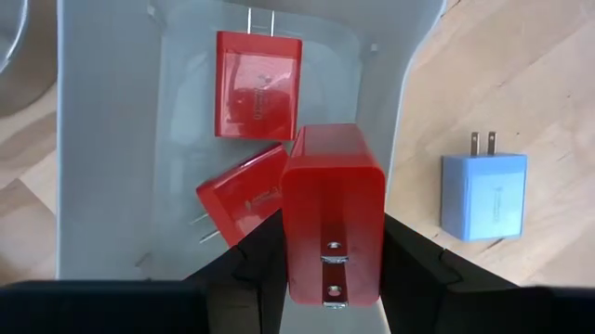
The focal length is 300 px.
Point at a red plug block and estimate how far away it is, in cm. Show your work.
Location: (333, 175)
Opposite edges: (283, 216), (383, 216)
Size in pixels = 383 - 283 = 100 px
Physical size ~ 2.6 cm
Distance = focal length * physical size / size in pixels = 300 * 2.6 / 100 = 7.8 cm
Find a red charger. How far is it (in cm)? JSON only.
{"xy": [240, 195], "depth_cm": 16.4}
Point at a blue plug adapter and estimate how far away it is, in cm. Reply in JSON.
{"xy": [484, 179], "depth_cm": 19.0}
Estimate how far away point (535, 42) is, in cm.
20.9
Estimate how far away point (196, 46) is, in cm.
17.9
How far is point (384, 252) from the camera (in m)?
0.087
